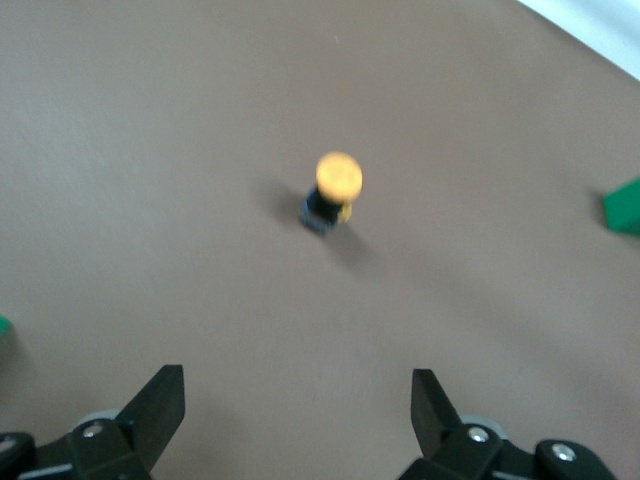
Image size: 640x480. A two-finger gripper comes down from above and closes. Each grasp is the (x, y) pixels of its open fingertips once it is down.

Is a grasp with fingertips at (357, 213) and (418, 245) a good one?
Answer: No

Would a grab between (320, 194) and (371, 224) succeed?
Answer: No

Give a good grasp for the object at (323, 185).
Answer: [[299, 179], [362, 209]]

